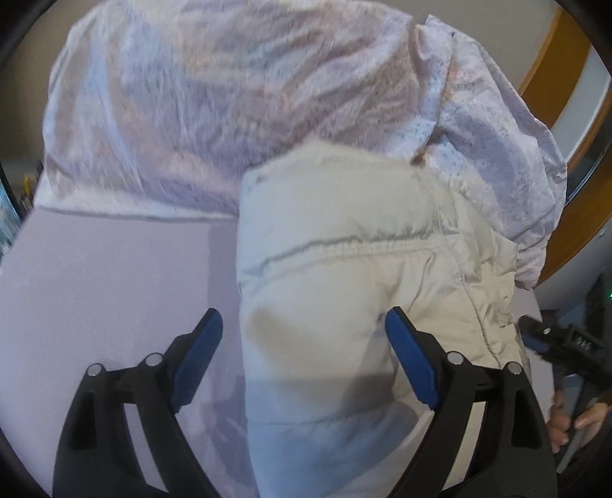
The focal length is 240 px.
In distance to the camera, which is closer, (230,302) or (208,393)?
(208,393)

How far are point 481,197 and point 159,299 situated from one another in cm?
45.3

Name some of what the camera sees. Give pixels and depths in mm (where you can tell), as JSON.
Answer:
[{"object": "cream quilted puffer jacket", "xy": [344, 276]}, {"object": "pale lilac bed sheet", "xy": [107, 276], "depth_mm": 185}, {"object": "crumpled floral duvet", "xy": [237, 100], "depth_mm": 189}]

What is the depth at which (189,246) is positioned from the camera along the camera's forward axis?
0.240 metres

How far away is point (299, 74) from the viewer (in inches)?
7.49

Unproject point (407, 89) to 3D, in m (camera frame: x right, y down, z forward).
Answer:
(0.129, -0.202, 0.224)

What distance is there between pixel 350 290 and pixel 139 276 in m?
0.211

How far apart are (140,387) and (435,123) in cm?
37.3

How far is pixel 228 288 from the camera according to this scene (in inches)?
8.94

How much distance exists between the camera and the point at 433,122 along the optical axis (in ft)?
0.824

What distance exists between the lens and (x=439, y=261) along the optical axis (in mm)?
149

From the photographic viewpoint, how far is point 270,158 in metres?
0.233

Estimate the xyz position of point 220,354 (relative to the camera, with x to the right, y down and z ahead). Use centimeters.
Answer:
(-7.6, 9.3, 18.7)

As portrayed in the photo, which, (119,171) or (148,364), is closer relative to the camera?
(148,364)

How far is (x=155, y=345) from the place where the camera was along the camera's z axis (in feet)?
0.558

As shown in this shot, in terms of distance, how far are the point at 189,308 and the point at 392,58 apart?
1.153 feet

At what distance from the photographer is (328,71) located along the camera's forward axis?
19.4 centimetres

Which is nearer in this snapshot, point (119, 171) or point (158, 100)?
point (158, 100)
